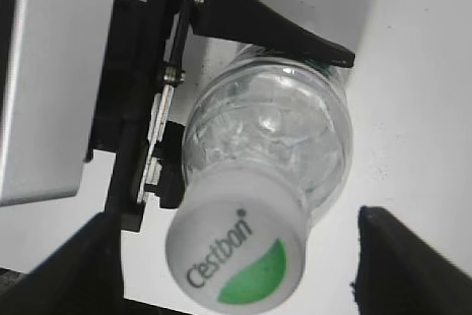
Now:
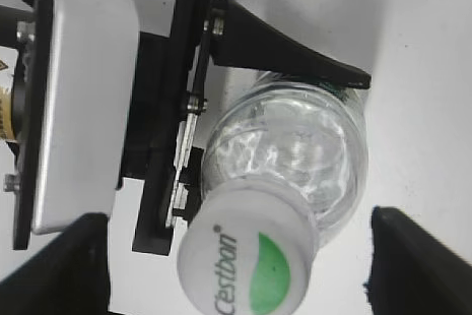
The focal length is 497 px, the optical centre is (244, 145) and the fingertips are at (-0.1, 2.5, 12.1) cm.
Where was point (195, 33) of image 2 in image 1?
out of view
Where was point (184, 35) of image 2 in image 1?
[162, 1]
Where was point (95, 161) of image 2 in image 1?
[63, 131]
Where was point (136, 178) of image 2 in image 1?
[107, 150]
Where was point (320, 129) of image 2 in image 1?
[307, 108]
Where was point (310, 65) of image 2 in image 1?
[294, 40]
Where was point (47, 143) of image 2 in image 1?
[9, 108]
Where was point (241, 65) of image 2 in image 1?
[222, 36]
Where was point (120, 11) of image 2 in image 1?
out of view
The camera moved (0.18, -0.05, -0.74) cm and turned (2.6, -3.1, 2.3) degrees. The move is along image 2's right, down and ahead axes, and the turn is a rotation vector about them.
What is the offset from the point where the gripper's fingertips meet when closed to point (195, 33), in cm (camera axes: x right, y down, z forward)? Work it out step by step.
Match in image 1: out of view, so can't triangulate
Depth ≈ 20.3 cm
Right of the camera = (x − centre x) × depth / focal length = (195 − 244) × 20.3 / 497 = -2.0 cm
Down from the camera = (y − centre y) × depth / focal length = (33 − 145) × 20.3 / 497 = -4.6 cm
From the fingertips = (right, down, depth) − fingertips = (-2.0, -4.6, 20.3) − (-0.1, 2.5, 12.1) = (-1.9, -7.1, 8.2) cm
Between the fingers? no
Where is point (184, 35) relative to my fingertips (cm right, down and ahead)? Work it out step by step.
Match in image 1: (162, 1)
Lens distortion: small
Corrected for the turn = (162, 1) rotated by (-2.6, 3.1, -2.3) degrees = (185, 29)
Disparity in y = 29 − 35 = -6 px, too small to triangulate
Depth ≈ 19.8 cm
Right of the camera = (x − centre x) × depth / focal length = (184 − 244) × 19.8 / 497 = -2.4 cm
Down from the camera = (y − centre y) × depth / focal length = (35 − 145) × 19.8 / 497 = -4.4 cm
From the fingertips = (right, down, depth) − fingertips = (-2.4, -4.4, 19.8) − (-0.1, 2.5, 12.1) = (-2.3, -6.9, 7.7) cm
Between the fingers? no
